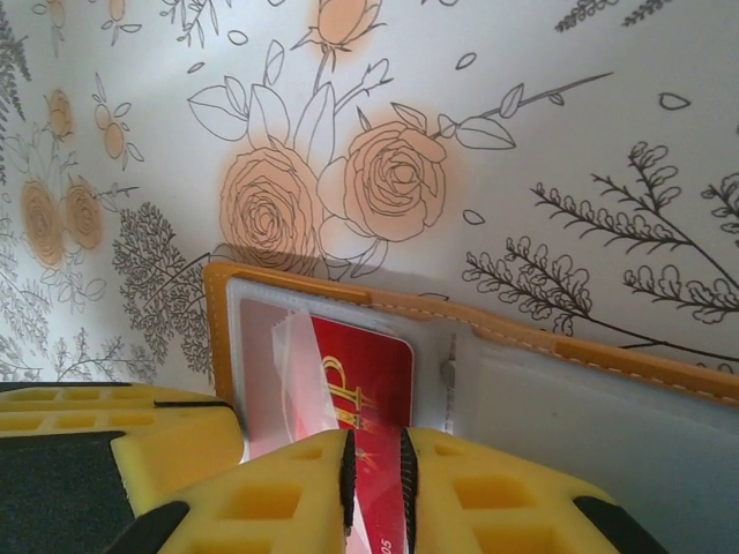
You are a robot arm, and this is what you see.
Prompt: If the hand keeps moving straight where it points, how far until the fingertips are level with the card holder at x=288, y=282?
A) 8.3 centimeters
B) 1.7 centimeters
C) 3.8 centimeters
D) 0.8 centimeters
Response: C

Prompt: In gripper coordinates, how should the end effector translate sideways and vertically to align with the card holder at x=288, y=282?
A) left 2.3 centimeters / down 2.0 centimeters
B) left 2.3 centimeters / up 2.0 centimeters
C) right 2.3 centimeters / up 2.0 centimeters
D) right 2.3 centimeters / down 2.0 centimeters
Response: B

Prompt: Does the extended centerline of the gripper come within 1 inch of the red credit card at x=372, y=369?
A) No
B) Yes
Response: B

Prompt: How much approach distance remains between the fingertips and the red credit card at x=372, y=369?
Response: 1.3 centimeters.

